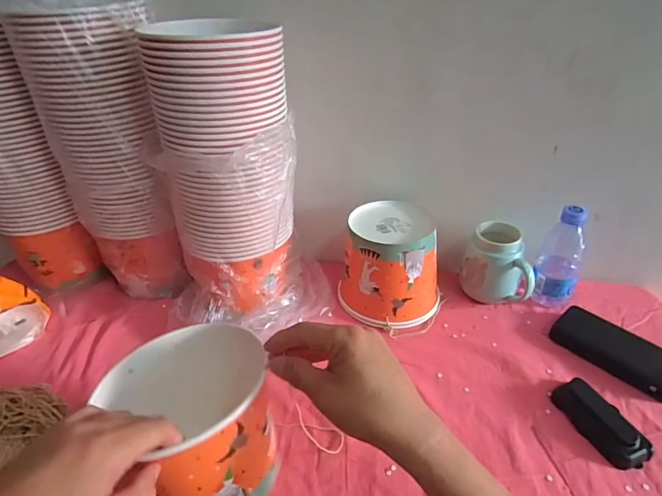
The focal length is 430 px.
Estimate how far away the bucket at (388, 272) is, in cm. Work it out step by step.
Endpoints: (388, 200), (388, 329)
True span ≈ 20.1 cm
Span in the image = 329 - 200 = 129 px
Distance from the camera = focal length * true span / span in the image = 430 * 20.1 / 129 = 67.0 cm
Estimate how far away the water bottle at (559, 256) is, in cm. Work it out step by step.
Endpoints: (570, 205), (548, 307)
True span ≈ 15.8 cm
Span in the image = sqrt((570 - 548)^2 + (307 - 205)^2) = 104 px
Distance from the camera = focal length * true span / span in the image = 430 * 15.8 / 104 = 65.3 cm
